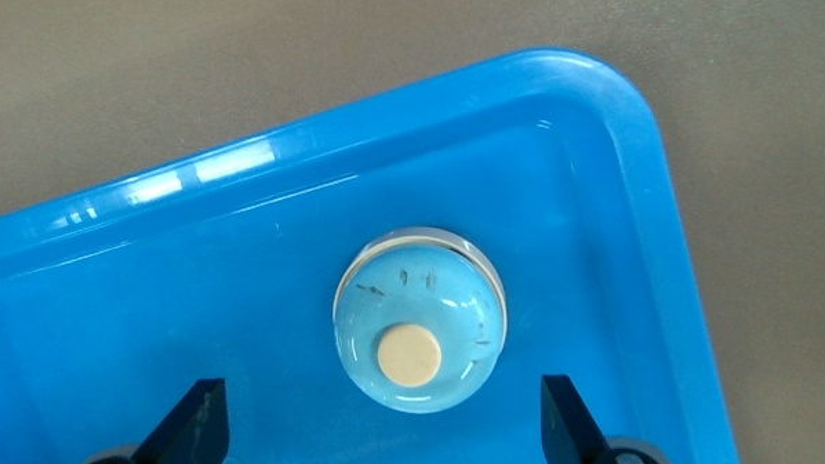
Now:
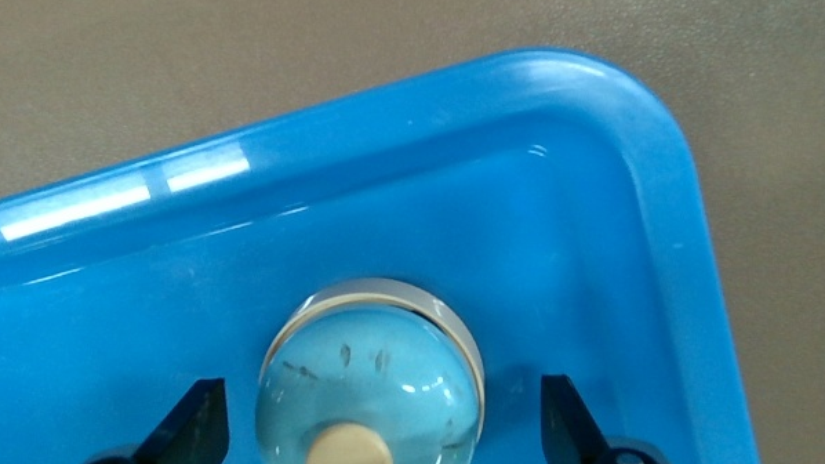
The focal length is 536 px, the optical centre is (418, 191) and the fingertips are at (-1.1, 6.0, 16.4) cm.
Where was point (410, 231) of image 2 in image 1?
[445, 190]
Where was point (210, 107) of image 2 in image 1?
[288, 97]
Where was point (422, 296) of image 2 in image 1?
[456, 238]
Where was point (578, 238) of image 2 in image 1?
[577, 195]
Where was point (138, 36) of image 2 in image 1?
[232, 43]
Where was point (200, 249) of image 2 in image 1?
[275, 210]
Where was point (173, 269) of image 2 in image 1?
[252, 227]
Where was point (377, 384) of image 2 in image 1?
[427, 297]
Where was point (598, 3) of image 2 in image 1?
[589, 8]
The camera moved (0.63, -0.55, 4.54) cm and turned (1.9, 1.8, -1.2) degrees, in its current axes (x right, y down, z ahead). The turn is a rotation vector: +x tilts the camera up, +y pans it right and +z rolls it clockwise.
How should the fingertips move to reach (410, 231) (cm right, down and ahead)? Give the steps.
In image 1: (445, 190)
Lens distortion: small
Without the rotation = (445, 190) rotated by (-1.9, -1.8, 1.2) degrees = (428, 208)
Shift in y = 208 - 231 = -23 px
Pixels from centre = 208 - 191 = 17 px
Depth = (focal length * move down - pixels from centre * move ahead) / shift = (536 * (-0.55) - 17 * 4.54) / (-23) = (-294.8 - 77.18) / (-23) = -371.98 / (-23) = 16.2 cm
Right of the camera = (x - centre x) * depth / focal length = (410 - 418) * 16.2 / 536 = -0.2 cm
Down from the camera = (y - centre y) * depth / focal length = (231 - 191) * 16.2 / 536 = 1.2 cm
Offset = (right, down, depth) - fingertips = (-0.2, 1.2, 16.2) - (-1.1, 6.0, 16.4) = (0.9, -4.8, -0.2) cm
Would closing now pinch that exact spot? no
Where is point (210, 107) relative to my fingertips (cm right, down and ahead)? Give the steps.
In image 1: (288, 97)
Lens distortion: small
Without the rotation = (288, 97) rotated by (-1.9, -1.8, 1.2) degrees = (273, 112)
Shift in x = 273 - 210 = 63 px
Pixels from centre = 273 - 418 = -145 px
Depth = (focal length * move right - pixels from centre * move ahead) / shift = (536 * 0.63 - (-145) * 4.54) / 63 = (337.68 - (-658.3)) / 63 = 995.98 / 63 = 15.8 cm
Right of the camera = (x - centre x) * depth / focal length = (210 - 418) * 15.8 / 536 = -6.1 cm
Down from the camera = (y - centre y) * depth / focal length = (107 - 191) * 15.8 / 536 = -2.5 cm
Offset = (right, down, depth) - fingertips = (-6.1, -2.5, 15.8) - (-1.1, 6.0, 16.4) = (-5.0, -8.5, -0.6) cm
Would closing now pinch that exact spot? no
